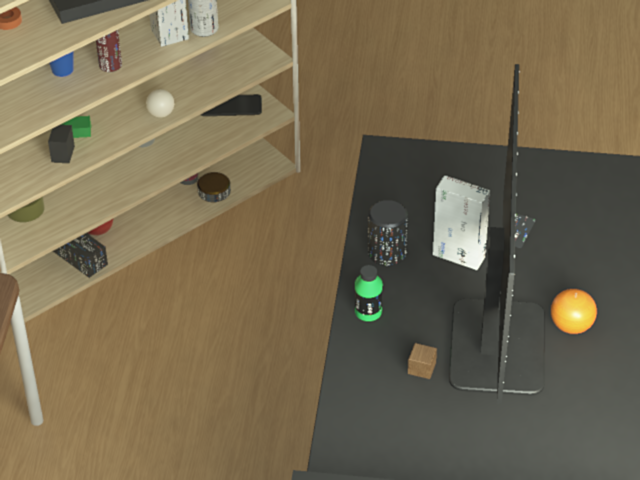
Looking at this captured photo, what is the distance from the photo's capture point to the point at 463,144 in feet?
11.729

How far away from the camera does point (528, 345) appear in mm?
3175

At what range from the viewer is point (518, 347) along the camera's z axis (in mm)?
3172

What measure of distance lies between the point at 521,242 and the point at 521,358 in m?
0.305

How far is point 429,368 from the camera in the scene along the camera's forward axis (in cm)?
311.3

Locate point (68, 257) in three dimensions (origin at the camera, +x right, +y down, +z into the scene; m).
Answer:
(-0.618, 0.043, 4.296)

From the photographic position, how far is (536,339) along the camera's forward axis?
3185 mm

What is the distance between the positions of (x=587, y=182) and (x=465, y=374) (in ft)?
1.895

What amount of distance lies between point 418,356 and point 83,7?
4.019 ft

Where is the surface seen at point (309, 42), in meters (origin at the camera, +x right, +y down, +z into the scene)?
(-0.030, -0.558, 4.936)

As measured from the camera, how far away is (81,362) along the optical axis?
410.4cm

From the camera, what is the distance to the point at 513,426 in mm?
3056

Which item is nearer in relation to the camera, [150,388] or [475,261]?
[475,261]

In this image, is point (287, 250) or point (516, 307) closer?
point (516, 307)

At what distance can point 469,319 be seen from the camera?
3221mm

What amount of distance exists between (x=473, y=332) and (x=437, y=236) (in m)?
0.218

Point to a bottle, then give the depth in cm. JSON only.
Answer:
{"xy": [368, 294], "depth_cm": 318.4}

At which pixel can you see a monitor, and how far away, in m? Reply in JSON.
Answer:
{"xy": [483, 326], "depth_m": 3.108}

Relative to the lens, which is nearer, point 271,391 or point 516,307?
point 516,307
